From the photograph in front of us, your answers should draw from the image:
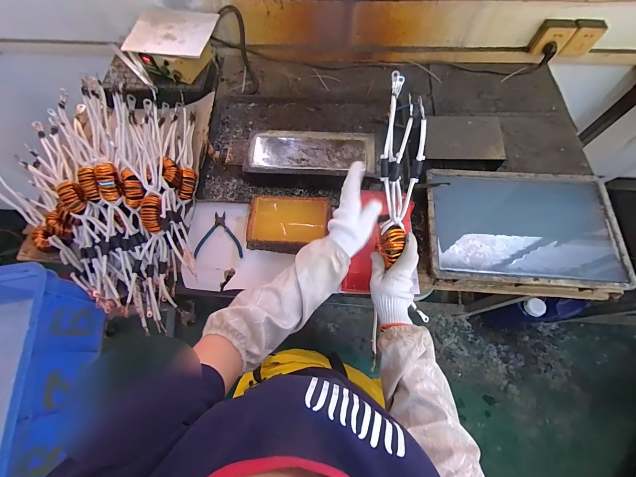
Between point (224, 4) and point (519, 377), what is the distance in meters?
1.854

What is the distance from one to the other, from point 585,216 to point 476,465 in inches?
26.81

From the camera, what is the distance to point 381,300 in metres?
0.504

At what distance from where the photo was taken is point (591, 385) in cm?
124.7

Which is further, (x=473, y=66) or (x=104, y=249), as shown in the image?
(x=473, y=66)

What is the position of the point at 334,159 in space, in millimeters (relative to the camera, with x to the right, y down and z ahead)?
(45, -207, 746)

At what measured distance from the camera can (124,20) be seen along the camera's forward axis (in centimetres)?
103.9

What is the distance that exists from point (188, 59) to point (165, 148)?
11.29 inches

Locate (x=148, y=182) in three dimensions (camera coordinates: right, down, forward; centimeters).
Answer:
(-41.0, -13.5, 68.7)

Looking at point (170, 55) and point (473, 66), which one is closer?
point (170, 55)

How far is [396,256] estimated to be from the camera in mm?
508

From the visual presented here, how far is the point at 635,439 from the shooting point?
111.6cm

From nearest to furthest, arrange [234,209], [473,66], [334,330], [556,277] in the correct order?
[556,277] < [234,209] < [473,66] < [334,330]

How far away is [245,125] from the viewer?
2.967 ft

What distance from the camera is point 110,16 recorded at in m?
1.028

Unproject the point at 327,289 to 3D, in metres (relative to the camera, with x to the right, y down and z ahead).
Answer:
(0.016, 0.081, 0.449)

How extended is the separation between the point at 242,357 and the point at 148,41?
0.957 m

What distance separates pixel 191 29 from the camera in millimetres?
858

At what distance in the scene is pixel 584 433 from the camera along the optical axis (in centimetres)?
117.7

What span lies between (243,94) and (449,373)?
145.5cm

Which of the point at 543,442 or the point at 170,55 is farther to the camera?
the point at 543,442

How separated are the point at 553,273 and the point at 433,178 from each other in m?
0.341

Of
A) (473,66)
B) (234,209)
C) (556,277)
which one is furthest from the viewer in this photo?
(473,66)
